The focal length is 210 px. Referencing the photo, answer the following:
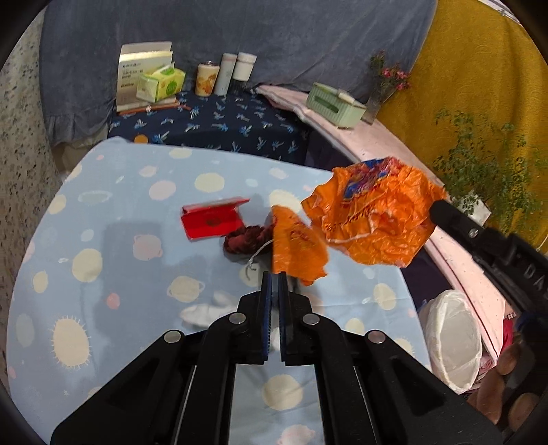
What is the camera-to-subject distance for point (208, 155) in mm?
401

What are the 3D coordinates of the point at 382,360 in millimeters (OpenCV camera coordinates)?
(32, 41, 47)

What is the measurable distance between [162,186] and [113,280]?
0.586 feet

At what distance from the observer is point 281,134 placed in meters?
0.716

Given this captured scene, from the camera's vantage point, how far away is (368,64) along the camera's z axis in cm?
86.2

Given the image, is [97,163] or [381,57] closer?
[97,163]

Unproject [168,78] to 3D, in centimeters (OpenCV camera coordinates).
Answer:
(-32.8, -44.4, 47.7)

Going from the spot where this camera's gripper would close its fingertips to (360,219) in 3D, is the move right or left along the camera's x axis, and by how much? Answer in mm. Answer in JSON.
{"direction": "right", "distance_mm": 56}

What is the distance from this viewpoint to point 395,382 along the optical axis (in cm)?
3.8

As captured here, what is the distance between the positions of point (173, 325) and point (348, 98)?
738 mm

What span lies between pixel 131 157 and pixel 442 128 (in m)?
1.291

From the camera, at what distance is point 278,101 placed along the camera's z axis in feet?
2.501

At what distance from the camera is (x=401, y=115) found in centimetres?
95.2

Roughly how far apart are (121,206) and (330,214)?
0.300m

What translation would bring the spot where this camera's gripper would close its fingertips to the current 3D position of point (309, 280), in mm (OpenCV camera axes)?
(39, 31, 101)

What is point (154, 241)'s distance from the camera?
0.248m

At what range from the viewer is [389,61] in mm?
772

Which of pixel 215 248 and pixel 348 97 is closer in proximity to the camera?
pixel 215 248

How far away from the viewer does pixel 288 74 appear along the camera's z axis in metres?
0.844

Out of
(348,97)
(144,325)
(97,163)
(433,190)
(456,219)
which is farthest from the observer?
(348,97)

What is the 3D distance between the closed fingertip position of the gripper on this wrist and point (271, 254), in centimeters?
16.5

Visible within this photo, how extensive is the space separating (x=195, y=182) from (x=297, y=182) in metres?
0.207

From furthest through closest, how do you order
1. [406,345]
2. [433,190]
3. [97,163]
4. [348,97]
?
1. [348,97]
2. [97,163]
3. [406,345]
4. [433,190]

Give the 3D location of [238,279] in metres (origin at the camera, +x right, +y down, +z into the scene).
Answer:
(-0.046, 0.072, 0.255)

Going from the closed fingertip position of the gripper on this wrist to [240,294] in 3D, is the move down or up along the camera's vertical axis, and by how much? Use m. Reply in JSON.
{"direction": "down", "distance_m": 0.052}

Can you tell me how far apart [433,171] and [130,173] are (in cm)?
128.7

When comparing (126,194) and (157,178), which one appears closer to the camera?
(126,194)
